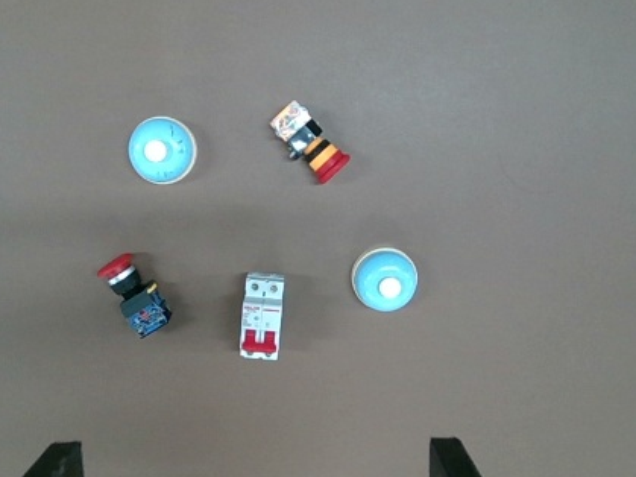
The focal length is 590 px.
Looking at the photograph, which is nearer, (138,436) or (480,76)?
(480,76)

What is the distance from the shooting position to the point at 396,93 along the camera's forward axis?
564 millimetres

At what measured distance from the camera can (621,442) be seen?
63.1 cm

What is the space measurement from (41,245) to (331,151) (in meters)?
0.301

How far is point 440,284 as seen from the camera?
59.6cm

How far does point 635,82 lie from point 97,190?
20.85 inches

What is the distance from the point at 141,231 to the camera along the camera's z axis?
0.573 m

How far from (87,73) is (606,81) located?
0.496 m

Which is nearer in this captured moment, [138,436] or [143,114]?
[143,114]

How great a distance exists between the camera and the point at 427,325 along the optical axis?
60.2 cm

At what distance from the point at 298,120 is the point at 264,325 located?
0.619 ft

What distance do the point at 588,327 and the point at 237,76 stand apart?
1.418 feet

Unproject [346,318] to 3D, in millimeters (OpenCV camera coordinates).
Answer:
(29, 81, 597)

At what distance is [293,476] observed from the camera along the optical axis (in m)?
0.622

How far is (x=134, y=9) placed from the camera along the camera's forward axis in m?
0.540

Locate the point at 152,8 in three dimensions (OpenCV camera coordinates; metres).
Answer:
(-0.155, -0.215, 0.541)

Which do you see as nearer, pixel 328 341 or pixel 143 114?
pixel 143 114

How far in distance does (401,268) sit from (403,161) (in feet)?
0.340

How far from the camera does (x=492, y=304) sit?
0.601 metres

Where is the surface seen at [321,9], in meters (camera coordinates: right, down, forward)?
(0.003, -0.214, 0.548)

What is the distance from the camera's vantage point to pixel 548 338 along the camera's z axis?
609 mm
